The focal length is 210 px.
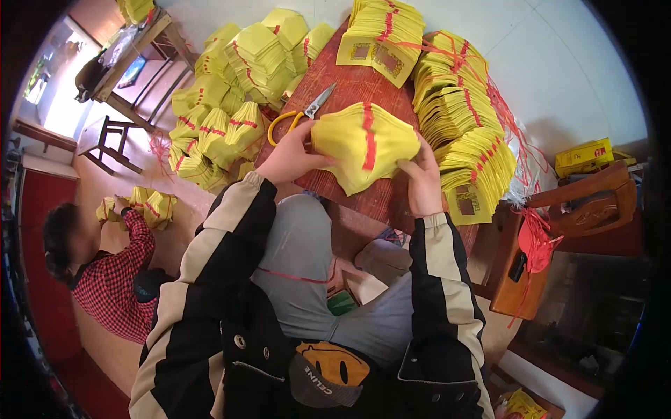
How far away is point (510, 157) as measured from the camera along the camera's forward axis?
38.5 cm

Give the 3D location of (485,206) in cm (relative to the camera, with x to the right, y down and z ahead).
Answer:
(34.0, -1.0, 37.7)

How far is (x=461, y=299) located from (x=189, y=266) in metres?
0.46

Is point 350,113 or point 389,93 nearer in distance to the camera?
point 350,113

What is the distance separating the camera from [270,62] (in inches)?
24.22

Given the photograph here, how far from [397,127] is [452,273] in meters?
0.28

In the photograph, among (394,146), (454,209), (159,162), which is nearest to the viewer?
(394,146)

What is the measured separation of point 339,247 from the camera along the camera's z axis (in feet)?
3.06

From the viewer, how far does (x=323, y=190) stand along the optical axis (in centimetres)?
47.7

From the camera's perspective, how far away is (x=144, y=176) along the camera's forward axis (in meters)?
0.87

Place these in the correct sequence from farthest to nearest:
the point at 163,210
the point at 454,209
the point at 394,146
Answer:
the point at 163,210, the point at 454,209, the point at 394,146

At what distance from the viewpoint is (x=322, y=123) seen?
349 mm

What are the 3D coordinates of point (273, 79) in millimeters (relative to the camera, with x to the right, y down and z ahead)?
(-222, -523, 713)

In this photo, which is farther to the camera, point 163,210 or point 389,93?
point 163,210

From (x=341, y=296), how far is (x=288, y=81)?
86.4 cm

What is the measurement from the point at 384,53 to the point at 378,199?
0.39m

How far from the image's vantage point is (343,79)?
48.8cm

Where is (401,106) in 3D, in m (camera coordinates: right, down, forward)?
(0.191, -0.278, 0.496)

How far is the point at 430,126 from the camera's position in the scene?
0.45m

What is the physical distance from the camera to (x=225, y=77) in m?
0.73

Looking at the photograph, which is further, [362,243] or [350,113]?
[362,243]

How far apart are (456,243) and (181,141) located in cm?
93.0

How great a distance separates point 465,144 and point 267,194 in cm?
40.2
